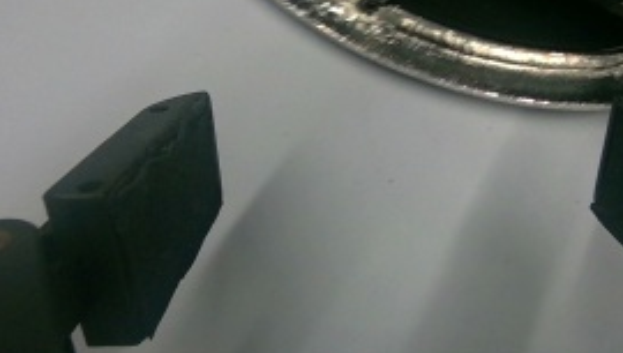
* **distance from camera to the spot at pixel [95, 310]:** 74 mm
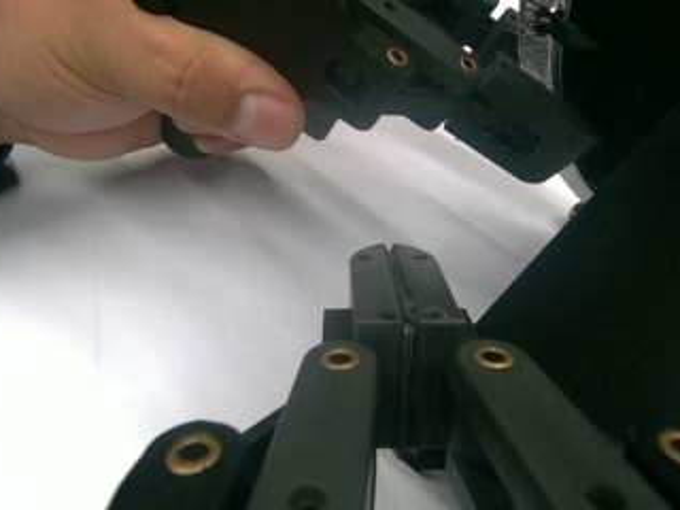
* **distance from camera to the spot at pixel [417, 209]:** 189 mm
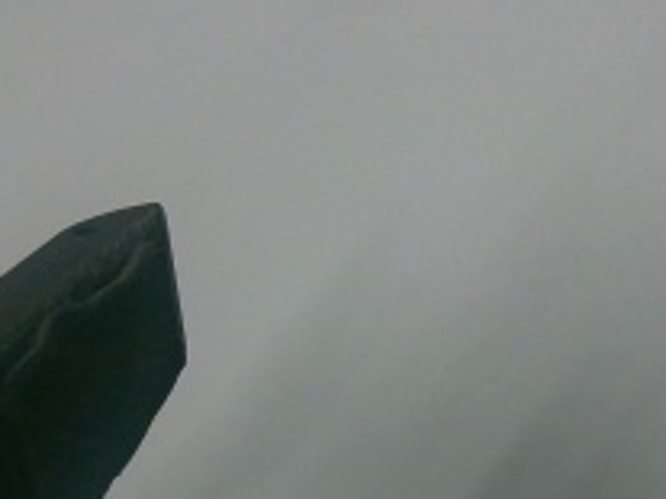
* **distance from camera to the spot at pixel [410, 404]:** 145 mm
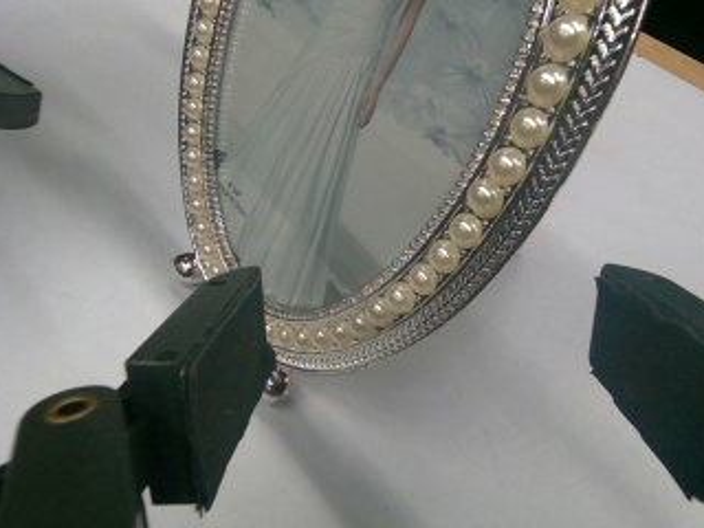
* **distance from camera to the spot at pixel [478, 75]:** 100 mm
